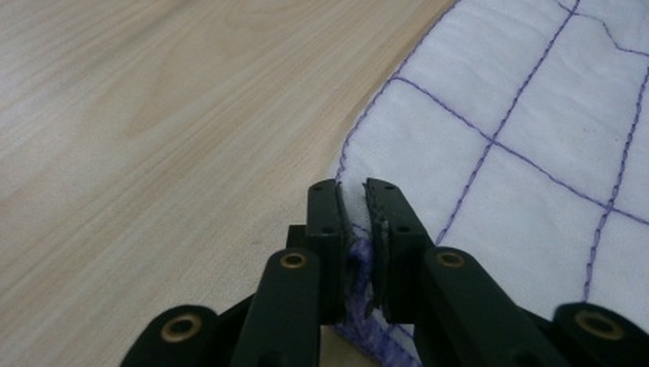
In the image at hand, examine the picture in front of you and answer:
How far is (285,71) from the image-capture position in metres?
0.151

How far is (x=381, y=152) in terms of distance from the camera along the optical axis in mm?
115

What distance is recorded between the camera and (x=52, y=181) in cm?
11.8

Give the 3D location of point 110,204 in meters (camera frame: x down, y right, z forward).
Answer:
(0.007, -0.075, 0.115)

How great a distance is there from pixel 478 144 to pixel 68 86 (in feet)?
0.573

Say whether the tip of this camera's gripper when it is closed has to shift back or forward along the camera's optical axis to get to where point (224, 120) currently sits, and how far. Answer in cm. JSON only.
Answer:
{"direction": "forward", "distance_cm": 2.2}

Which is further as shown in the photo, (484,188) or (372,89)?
(372,89)

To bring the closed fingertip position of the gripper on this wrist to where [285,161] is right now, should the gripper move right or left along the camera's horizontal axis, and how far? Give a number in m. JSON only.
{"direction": "left", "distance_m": 0.025}

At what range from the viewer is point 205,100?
0.141 metres

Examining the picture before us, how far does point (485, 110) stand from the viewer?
0.146 meters

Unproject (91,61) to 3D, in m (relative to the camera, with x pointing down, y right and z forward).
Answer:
(-0.055, -0.105, 0.148)

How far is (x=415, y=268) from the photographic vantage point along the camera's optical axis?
0.075 metres

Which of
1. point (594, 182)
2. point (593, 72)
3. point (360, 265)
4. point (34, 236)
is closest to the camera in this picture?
point (360, 265)

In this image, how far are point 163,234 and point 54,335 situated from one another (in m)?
0.039

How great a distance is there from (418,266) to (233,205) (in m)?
0.069

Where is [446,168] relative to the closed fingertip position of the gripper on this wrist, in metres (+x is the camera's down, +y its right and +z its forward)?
(-0.013, 0.038, 0.016)

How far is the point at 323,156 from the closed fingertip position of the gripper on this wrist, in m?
0.026

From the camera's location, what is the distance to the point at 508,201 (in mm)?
125

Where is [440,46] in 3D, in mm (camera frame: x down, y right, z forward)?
(-68, 57, 164)

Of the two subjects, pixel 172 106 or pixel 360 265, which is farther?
pixel 172 106

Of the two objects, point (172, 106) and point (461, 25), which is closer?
point (172, 106)

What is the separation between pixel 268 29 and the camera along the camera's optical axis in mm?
164

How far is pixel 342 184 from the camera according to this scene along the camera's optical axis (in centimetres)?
9.9

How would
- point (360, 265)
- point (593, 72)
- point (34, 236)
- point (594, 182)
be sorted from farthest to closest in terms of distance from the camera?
1. point (593, 72)
2. point (594, 182)
3. point (34, 236)
4. point (360, 265)

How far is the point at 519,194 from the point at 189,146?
0.128 meters

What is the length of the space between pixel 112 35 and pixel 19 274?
4.45 inches

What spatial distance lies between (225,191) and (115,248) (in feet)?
0.129
